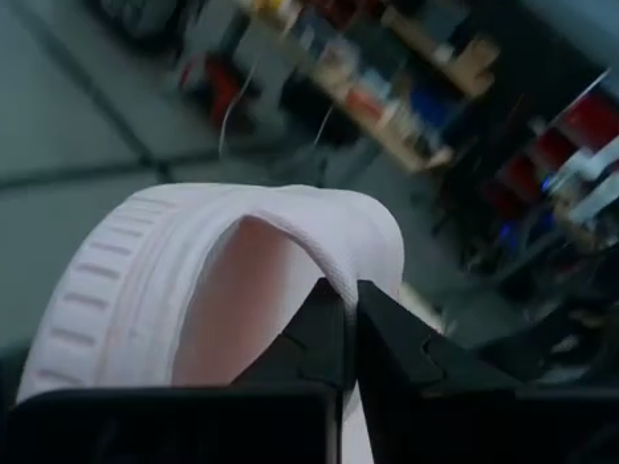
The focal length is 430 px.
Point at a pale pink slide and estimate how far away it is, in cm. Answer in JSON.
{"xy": [199, 264], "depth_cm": 9.5}
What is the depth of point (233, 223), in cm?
10.5
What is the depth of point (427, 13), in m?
4.53
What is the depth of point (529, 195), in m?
3.94
